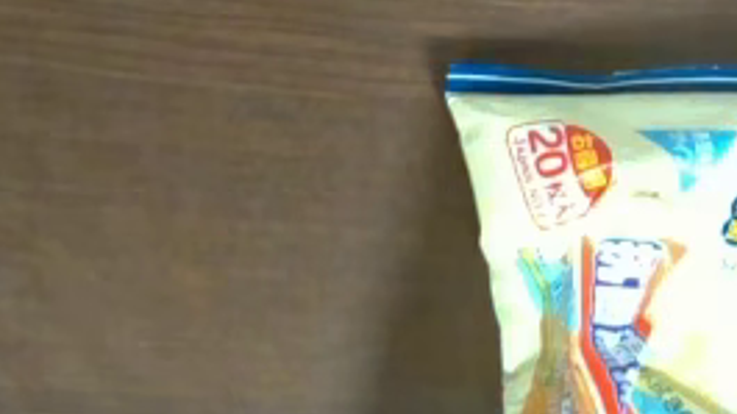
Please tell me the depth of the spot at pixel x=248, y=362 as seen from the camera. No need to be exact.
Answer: 369 millimetres
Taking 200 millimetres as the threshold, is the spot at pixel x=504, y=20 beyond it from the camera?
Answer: yes
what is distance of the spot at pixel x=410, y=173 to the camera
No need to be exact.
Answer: 369 millimetres
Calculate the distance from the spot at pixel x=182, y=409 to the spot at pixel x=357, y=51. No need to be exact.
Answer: 162 millimetres
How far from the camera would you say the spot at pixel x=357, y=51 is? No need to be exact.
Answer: 362 millimetres
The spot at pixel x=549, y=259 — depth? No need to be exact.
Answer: 344 millimetres
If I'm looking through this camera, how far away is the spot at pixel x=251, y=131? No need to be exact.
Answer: 361 millimetres
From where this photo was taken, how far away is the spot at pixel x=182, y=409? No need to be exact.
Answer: 367 millimetres
